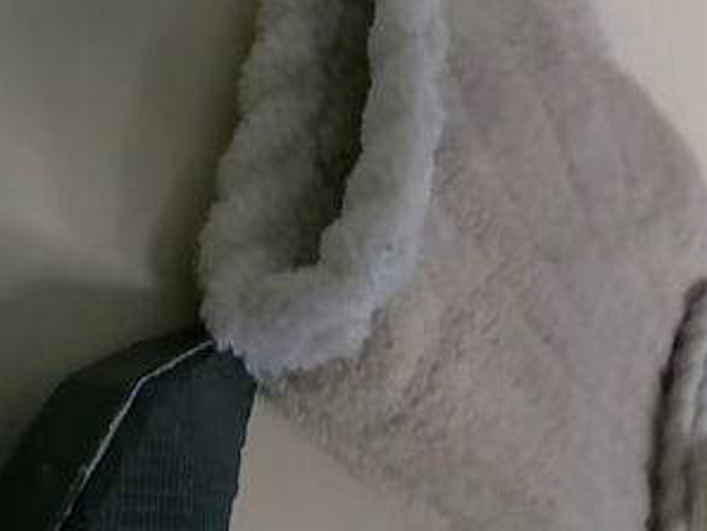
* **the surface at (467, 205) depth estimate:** 115 mm
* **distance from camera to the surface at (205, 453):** 82 mm
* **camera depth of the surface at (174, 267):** 90 mm
